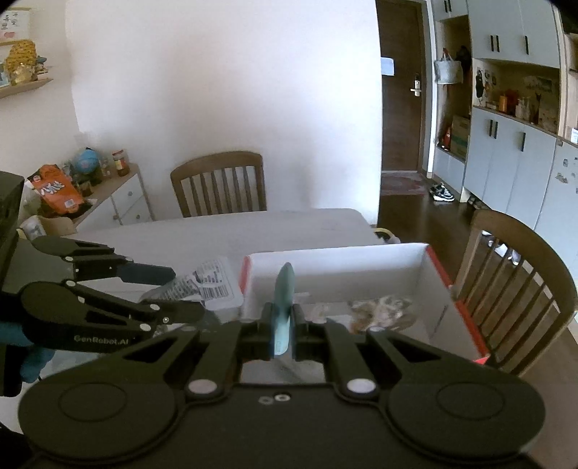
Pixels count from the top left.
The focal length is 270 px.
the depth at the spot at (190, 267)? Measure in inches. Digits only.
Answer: 20.8
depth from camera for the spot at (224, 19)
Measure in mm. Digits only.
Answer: 815
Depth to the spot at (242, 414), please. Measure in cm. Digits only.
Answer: 4.8
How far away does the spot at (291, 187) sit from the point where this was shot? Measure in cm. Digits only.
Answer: 128.9
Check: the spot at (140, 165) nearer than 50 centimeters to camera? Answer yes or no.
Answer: No
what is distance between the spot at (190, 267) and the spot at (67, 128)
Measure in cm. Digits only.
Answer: 118.6
